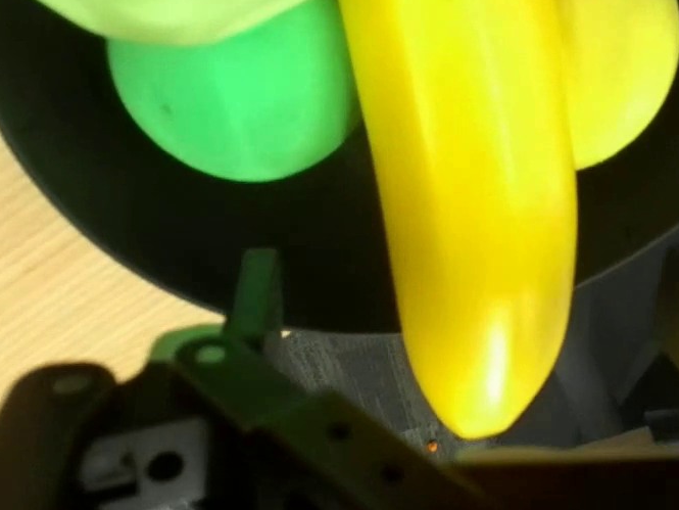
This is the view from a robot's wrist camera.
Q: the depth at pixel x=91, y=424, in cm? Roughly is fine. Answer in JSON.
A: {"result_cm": 10}
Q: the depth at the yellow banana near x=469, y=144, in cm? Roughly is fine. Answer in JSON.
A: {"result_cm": 13}
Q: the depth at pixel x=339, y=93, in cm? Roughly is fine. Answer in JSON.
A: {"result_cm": 15}
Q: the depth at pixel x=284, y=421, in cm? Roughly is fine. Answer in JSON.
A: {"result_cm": 9}
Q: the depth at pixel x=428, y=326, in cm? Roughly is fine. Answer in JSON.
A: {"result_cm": 15}
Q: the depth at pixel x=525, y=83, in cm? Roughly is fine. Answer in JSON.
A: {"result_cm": 13}
